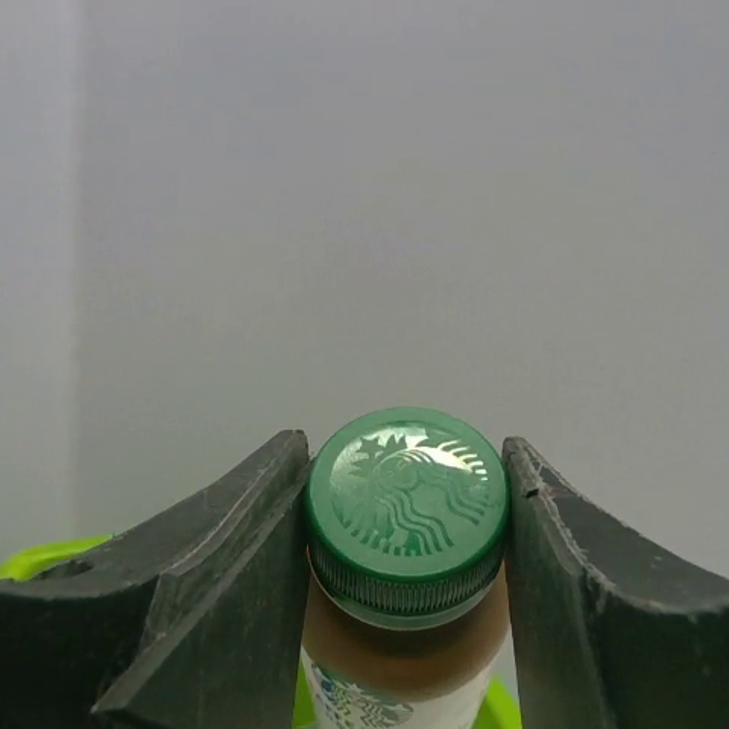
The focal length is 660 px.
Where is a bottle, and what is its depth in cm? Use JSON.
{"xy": [407, 489], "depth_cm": 11.9}
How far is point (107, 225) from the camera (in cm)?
58.3
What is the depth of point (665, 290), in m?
0.582
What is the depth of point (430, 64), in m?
0.530
